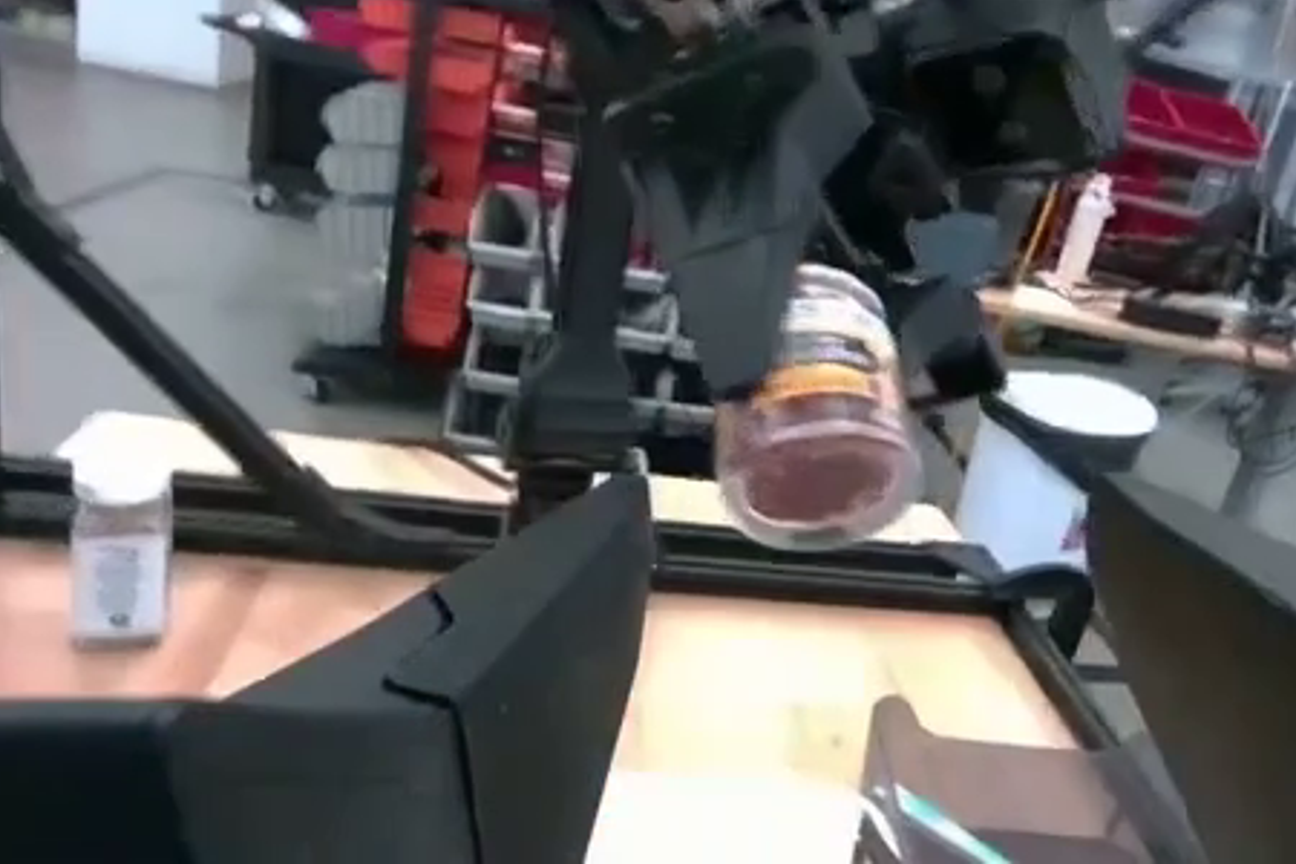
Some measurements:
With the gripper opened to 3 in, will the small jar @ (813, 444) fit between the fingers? yes
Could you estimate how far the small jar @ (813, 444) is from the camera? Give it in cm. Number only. 17.6
